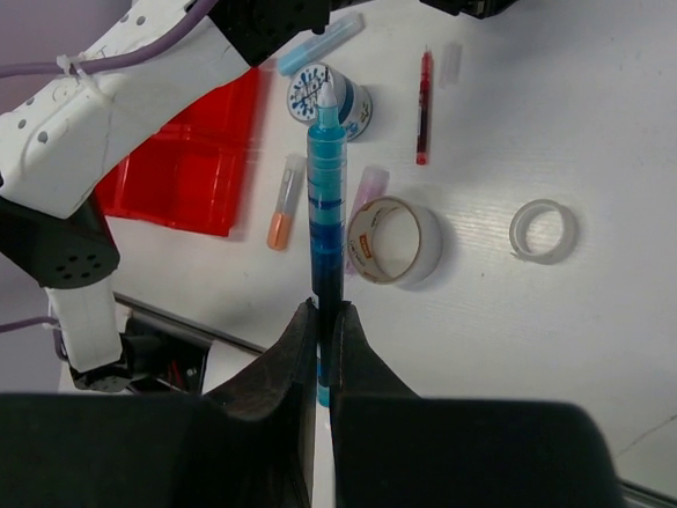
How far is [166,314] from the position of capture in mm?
694

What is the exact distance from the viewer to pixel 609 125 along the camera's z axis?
1.194ft

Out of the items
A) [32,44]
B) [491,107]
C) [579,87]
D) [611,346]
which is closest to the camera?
[611,346]

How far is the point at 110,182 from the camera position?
78.6 centimetres

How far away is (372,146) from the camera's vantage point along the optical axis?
19.54 inches

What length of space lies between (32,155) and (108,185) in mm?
524

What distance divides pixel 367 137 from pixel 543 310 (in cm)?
25.6

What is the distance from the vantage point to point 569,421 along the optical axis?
0.03 m

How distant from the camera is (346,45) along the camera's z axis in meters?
0.53

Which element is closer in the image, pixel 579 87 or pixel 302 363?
pixel 302 363

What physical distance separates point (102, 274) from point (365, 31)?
375mm

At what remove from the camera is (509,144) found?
0.41 meters

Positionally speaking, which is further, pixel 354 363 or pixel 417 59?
pixel 417 59

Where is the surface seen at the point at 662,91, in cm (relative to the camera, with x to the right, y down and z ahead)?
(25.1, -12.6, 34.4)

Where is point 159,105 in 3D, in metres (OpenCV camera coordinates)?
(-0.122, -0.101, 0.311)

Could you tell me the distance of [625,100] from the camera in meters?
0.36

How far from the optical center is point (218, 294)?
627 millimetres

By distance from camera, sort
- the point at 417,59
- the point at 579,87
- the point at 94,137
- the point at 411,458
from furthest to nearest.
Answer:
the point at 417,59, the point at 579,87, the point at 94,137, the point at 411,458

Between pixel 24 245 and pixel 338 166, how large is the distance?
0.32m

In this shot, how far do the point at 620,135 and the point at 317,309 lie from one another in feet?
1.12

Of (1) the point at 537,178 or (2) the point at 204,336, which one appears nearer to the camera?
(1) the point at 537,178

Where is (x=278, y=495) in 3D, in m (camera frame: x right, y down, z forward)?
(-0.009, 0.034, 0.064)

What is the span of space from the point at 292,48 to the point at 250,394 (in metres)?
0.57
